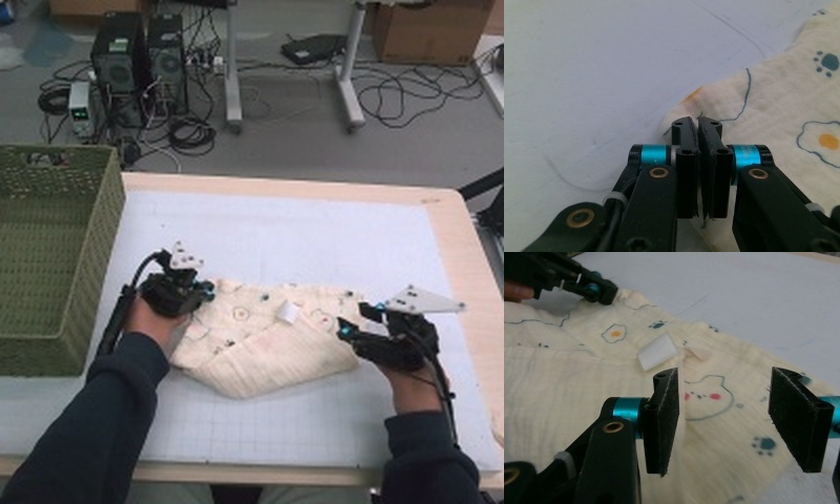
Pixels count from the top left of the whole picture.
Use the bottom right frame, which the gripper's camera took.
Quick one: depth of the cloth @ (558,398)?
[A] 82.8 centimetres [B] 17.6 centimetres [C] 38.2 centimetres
[B]
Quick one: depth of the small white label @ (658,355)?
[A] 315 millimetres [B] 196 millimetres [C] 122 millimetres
[B]
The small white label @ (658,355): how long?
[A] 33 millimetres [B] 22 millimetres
[A]
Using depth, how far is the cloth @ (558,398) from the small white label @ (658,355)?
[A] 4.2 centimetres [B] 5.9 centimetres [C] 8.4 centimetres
[C]
